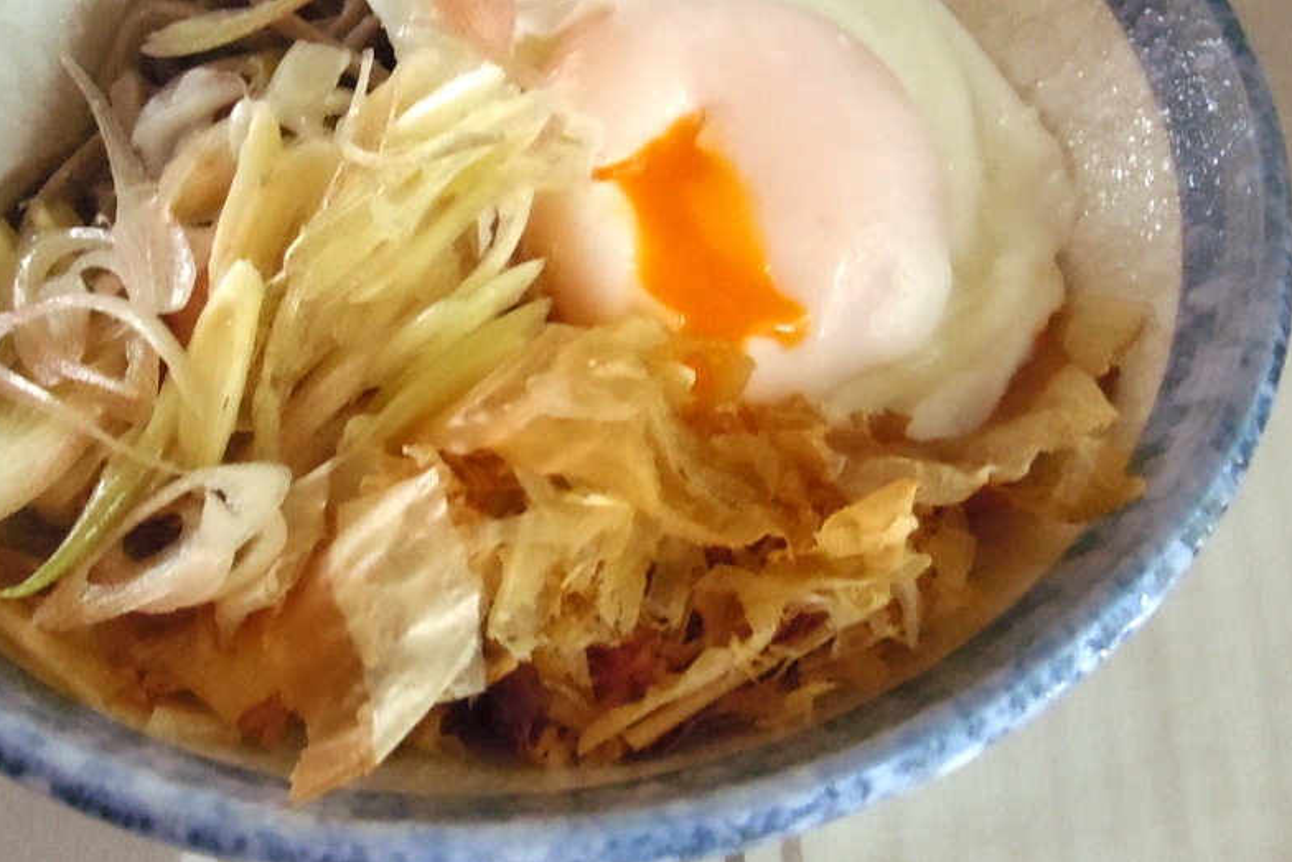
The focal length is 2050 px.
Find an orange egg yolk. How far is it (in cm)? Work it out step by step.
Position in the image: (702, 239)
Edges: (648, 142), (757, 335)
Apparent size = √((757 − 648)² + (335 − 142)²) = 222 px
True size ≈ 2.4 cm
Distance = focal length × true size / apparent size = 2050 × 2.4 / 222 = 22.2 cm
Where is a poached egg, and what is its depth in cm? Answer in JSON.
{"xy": [729, 76], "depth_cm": 22.5}
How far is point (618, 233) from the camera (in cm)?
21.8
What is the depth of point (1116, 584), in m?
0.177
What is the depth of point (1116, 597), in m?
0.176
